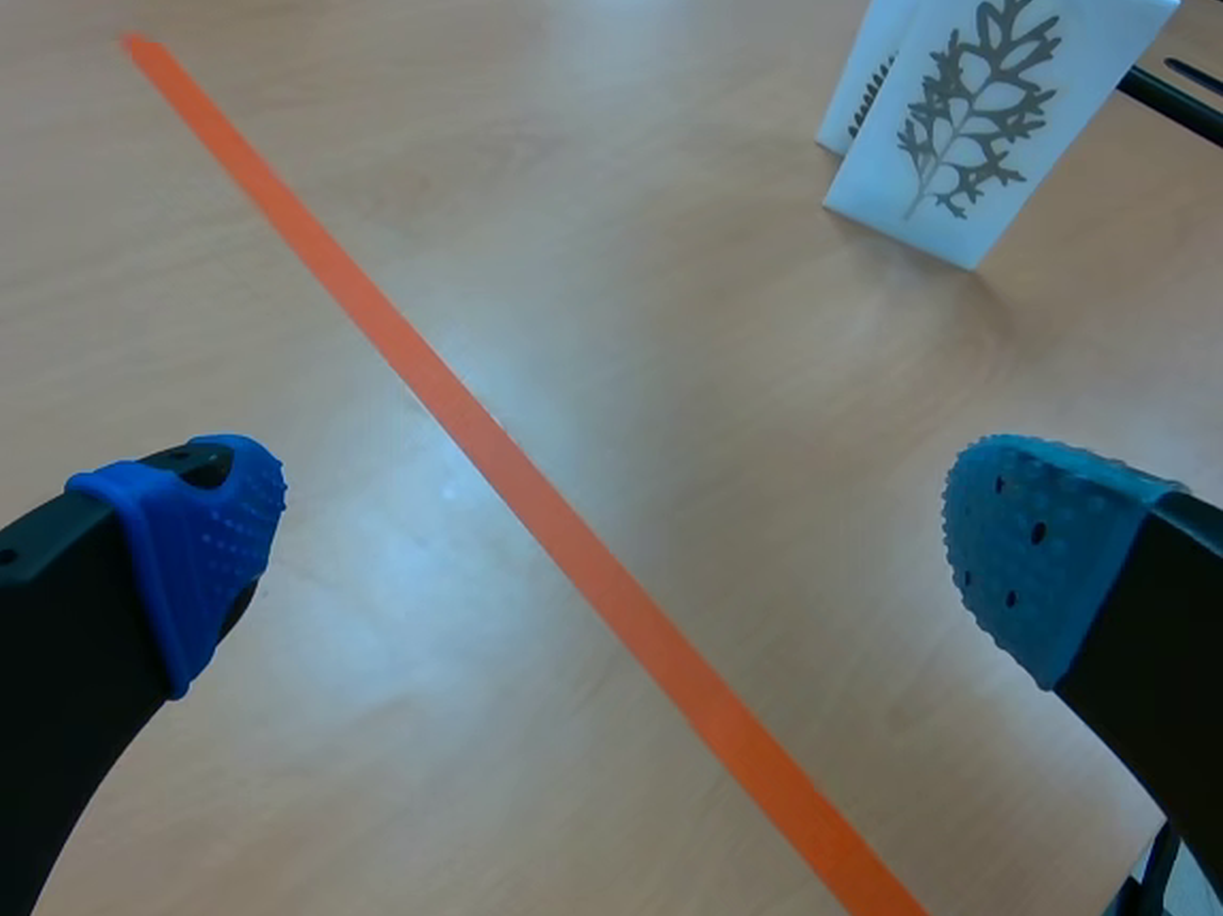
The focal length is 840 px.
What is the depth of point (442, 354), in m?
0.349
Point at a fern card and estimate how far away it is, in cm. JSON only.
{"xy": [1025, 35], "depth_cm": 35.8}
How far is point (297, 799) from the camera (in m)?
0.245
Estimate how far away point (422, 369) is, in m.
0.343
